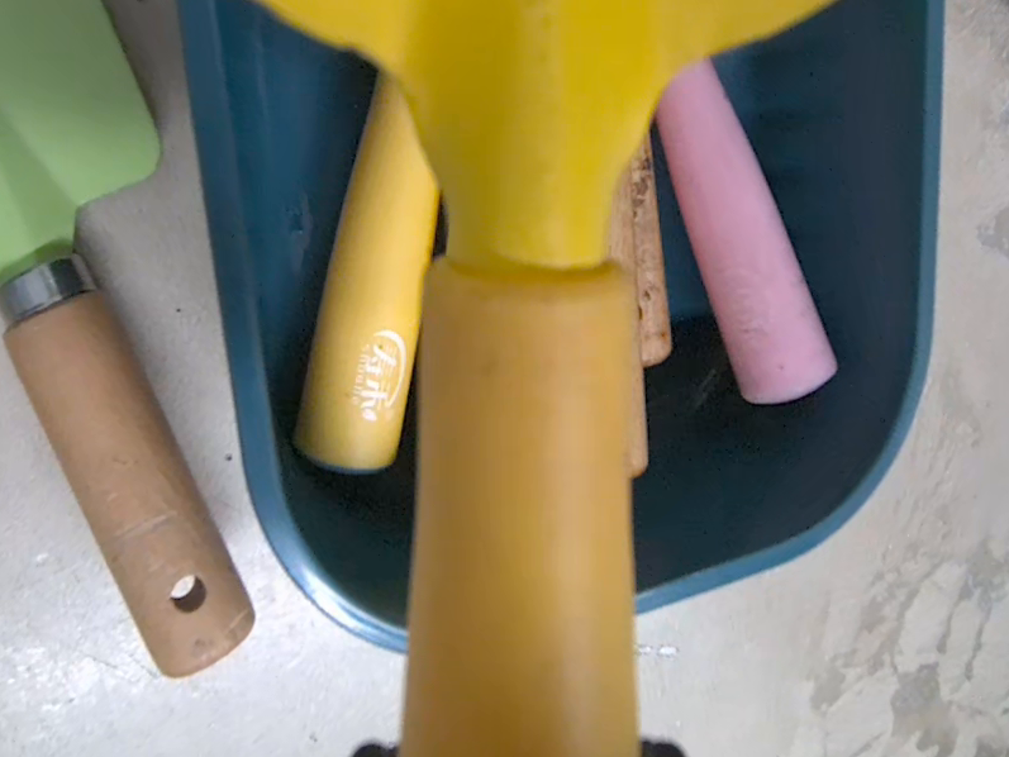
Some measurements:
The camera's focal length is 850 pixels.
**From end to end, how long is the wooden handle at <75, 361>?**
Around 7.8 centimetres

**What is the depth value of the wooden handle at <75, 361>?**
Around 17.7 centimetres

